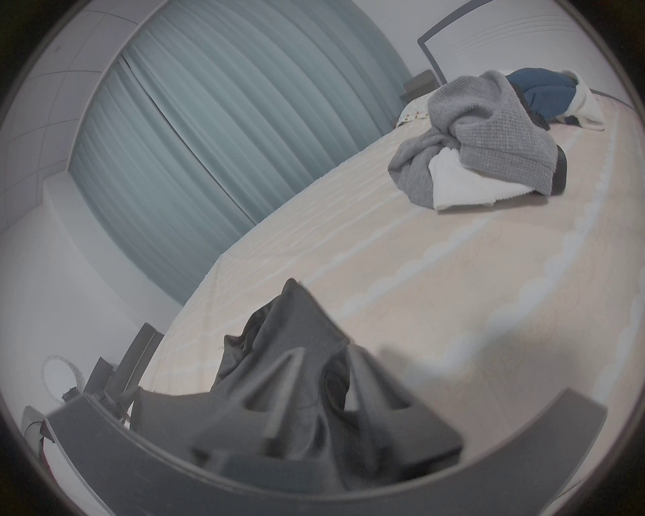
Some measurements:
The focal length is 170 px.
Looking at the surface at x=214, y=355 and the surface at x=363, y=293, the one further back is the surface at x=214, y=355.
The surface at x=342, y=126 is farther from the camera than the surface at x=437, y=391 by 38.9 inches.
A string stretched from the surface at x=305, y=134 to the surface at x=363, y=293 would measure 50.6 inches.
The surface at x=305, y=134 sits 41.9 inches from the camera.
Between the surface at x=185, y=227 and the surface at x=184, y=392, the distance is 64.6 inches.
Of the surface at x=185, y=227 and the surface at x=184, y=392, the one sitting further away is the surface at x=185, y=227.
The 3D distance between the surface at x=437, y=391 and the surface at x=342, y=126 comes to 55.8 inches.
